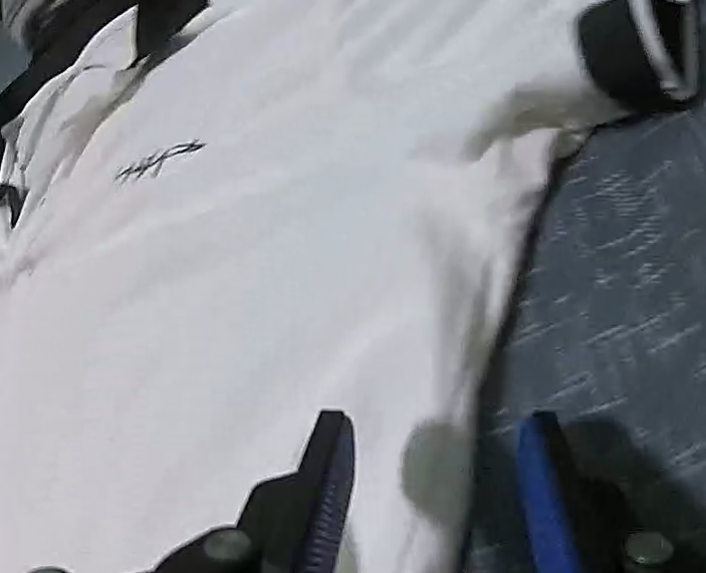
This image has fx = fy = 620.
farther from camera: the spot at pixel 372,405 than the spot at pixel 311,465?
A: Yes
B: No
A
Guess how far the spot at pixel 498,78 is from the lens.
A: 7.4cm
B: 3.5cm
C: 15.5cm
C
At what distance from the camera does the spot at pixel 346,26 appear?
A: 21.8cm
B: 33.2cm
A
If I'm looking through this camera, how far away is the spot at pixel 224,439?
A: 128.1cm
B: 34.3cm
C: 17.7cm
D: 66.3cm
C
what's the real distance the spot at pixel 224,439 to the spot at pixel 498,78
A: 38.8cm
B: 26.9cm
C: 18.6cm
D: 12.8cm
D
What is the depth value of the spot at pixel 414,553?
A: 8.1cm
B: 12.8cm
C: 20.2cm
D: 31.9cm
B
